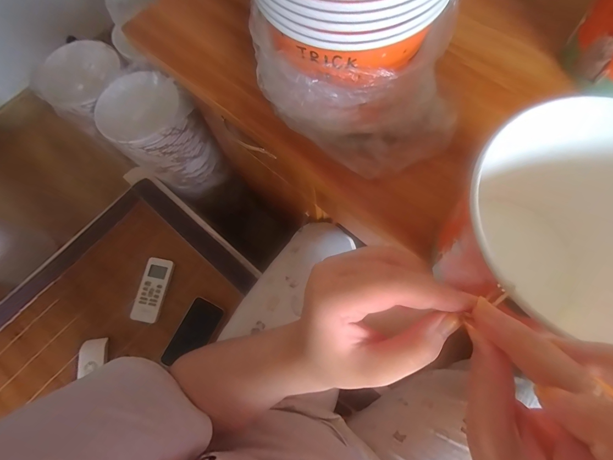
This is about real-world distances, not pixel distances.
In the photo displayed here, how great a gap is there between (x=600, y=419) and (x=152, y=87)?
0.716 meters

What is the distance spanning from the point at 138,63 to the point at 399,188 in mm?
605

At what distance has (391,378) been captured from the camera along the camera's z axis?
17.5 centimetres

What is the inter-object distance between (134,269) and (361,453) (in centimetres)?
56.7

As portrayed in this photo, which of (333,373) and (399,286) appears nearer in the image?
(399,286)

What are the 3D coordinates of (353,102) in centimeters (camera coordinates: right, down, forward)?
(4.3, -11.6, 27.7)

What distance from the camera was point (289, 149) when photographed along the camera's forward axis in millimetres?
371

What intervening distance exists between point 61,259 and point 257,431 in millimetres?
646

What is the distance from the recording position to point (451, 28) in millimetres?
273

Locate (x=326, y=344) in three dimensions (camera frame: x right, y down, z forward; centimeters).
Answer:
(1.3, 6.9, 18.3)

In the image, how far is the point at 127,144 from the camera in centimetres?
59.0

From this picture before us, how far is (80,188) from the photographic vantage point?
1.361 m

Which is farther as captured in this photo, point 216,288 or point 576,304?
point 216,288

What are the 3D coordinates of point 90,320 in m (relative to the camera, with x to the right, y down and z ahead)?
(-0.453, 0.191, 0.659)

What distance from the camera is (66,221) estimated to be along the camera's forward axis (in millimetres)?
1377

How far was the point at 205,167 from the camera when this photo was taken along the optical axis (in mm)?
753

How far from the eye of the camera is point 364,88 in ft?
0.840

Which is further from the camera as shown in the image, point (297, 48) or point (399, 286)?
point (297, 48)

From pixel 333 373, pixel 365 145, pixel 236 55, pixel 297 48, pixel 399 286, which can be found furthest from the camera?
pixel 236 55

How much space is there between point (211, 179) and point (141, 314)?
35.9cm

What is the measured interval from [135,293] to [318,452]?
494mm

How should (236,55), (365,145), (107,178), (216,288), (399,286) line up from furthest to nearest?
(107,178), (216,288), (236,55), (365,145), (399,286)

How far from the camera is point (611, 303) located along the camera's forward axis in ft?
0.769
